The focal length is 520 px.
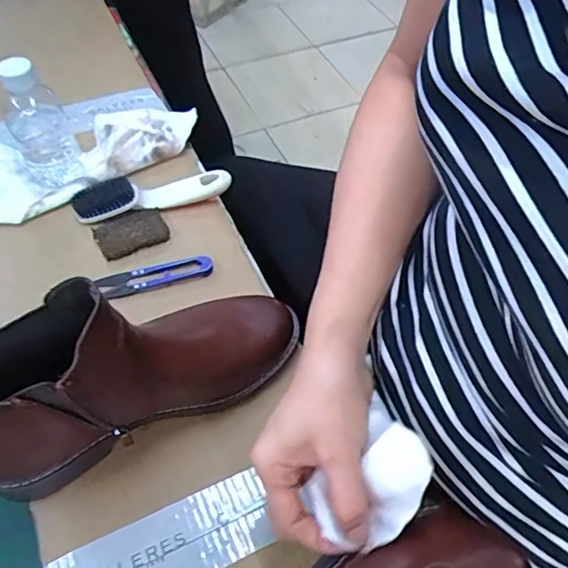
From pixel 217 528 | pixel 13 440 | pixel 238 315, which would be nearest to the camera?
pixel 13 440

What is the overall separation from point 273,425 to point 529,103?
215 mm

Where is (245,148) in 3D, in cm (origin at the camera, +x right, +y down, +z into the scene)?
(-12.0, -42.4, 163.9)

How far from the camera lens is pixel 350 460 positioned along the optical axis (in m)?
0.30

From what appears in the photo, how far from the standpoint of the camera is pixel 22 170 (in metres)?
0.59

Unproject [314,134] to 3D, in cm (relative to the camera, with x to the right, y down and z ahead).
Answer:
(10.0, -49.5, 173.8)

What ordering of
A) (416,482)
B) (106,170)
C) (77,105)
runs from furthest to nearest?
(77,105)
(106,170)
(416,482)

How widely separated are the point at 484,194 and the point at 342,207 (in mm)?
146

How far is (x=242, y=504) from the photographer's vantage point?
1.308ft

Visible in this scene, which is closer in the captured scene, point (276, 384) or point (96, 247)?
point (276, 384)

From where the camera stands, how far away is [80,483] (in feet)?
1.32

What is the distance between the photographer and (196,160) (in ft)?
2.02

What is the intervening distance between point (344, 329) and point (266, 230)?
236 mm

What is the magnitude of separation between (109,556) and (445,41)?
0.39 m

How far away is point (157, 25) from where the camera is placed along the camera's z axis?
0.91 metres

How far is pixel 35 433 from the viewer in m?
0.34

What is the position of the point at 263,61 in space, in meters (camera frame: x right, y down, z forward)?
(-0.073, -0.802, 1.889)

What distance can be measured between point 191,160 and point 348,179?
0.32 meters

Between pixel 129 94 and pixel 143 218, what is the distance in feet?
0.69

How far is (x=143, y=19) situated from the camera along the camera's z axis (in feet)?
2.83

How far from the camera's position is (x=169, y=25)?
37.89 inches

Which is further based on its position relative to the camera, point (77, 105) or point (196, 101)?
point (196, 101)

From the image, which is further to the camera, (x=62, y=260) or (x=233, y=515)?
(x=62, y=260)
